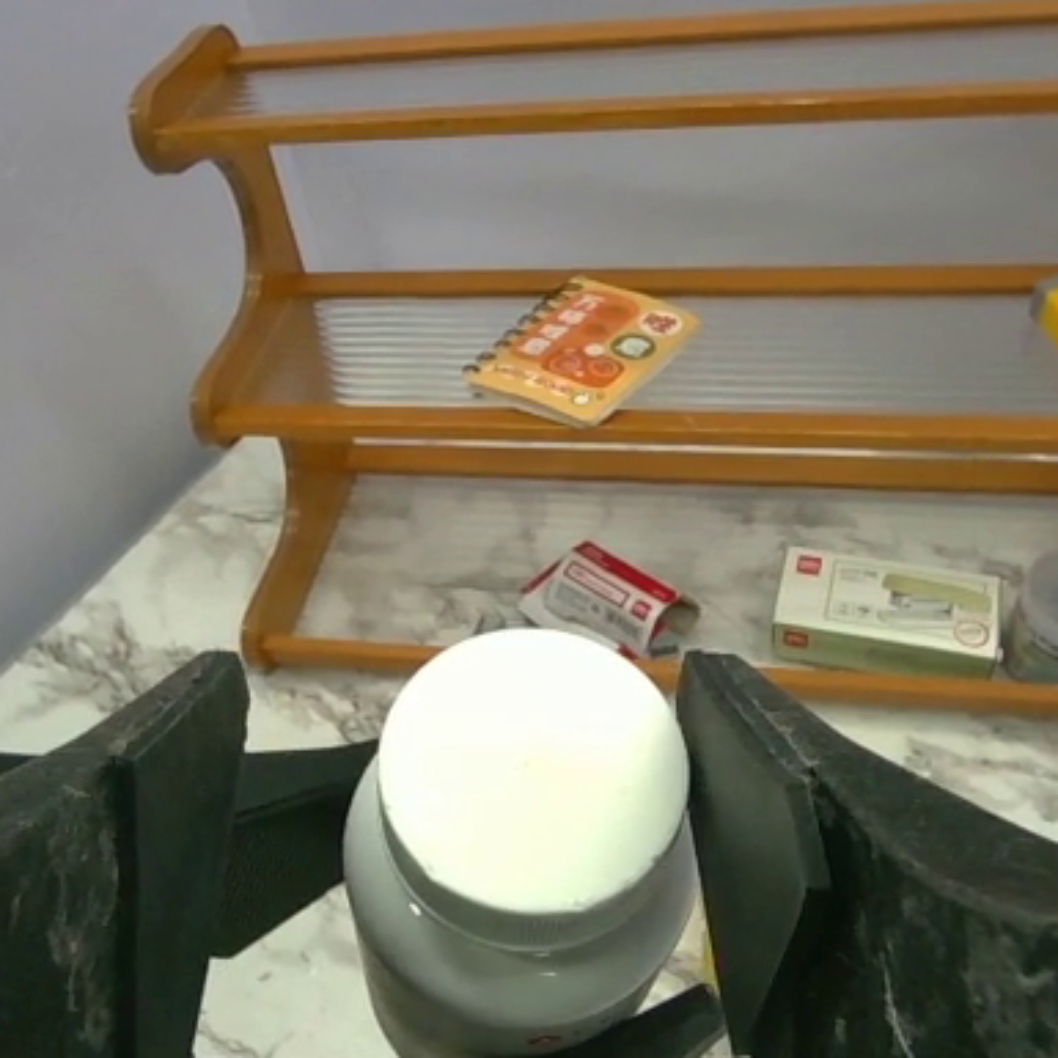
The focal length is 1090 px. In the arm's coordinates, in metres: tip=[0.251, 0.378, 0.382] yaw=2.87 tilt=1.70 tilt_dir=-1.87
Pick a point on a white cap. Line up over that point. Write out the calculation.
White cap: at (534, 762)
Spot straight below the gripper: (461, 673)
Error right in the image: about 0.010 m
Error up in the image: about -0.018 m
Image right, in the arm's axes = (cos(yaw), sin(yaw)) = (cos(2.87), sin(2.87)) = (-0.963, 0.268)
Image up, in the arm's axes = (-sin(yaw), cos(yaw)) = (-0.268, -0.963)
Move = error right * image right + error up * image up = 0.010 * (-0.963, 0.268) + (-0.018) * (-0.268, -0.963) = (-0.005, 0.020) m
Goal = tip + move = (0.251, 0.378) + (-0.005, 0.020) = (0.246, 0.398) m
Distance to move = sqrt((-0.005)^2 + 0.020^2) = 0.021 m
Already lined up (within 0.02 m)? 0.021 >= 0.02, so no
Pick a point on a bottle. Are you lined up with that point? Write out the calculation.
Bottle: at (520, 850)
Spot straight below the gripper: (461, 673)
Error right in the image: about 0.008 m
Error up in the image: about -0.029 m
Image right, in the arm's axes = (cos(yaw), sin(yaw)) = (cos(2.87), sin(2.87)) = (-0.963, 0.268)
Image up, in the arm's axes = (-sin(yaw), cos(yaw)) = (-0.268, -0.963)
Move = error right * image right + error up * image up = 0.008 * (-0.963, 0.268) + (-0.029) * (-0.268, -0.963) = (0.000, 0.030) m
Goal = tip + move = (0.251, 0.378) + (0.000, 0.030) = (0.251, 0.408) m
Distance to move = sqrt(0.000^2 + 0.030^2) = 0.030 m
Lined up (within 0.02 m)? 0.030 >= 0.02, so no
